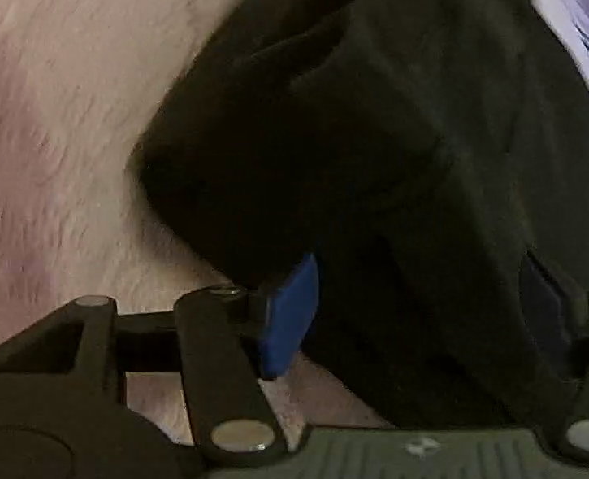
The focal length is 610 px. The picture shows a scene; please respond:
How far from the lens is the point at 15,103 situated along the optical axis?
0.478 ft

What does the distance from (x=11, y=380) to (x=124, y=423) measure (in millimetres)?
19

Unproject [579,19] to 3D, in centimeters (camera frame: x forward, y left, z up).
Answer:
(72.6, -38.6, 29.4)

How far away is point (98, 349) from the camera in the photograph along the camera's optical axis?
0.088 meters

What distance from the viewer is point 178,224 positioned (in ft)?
0.598

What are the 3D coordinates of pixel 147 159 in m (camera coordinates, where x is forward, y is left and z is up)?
(0.177, 0.044, 0.022)

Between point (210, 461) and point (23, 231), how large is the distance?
0.105 m

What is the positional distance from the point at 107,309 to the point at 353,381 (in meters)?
0.133

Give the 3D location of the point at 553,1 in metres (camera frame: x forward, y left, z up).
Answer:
(0.665, -0.319, 0.293)

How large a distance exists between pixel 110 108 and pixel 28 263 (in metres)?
0.051

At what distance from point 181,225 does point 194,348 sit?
98 mm

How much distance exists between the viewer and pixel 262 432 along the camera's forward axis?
0.069 m

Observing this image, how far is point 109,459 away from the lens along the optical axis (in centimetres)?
6.3

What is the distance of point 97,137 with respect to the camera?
165 millimetres

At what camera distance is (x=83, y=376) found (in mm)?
81

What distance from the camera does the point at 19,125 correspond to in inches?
5.77

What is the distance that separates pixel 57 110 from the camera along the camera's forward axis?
15.5cm

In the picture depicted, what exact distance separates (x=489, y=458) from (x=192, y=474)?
3.2 centimetres
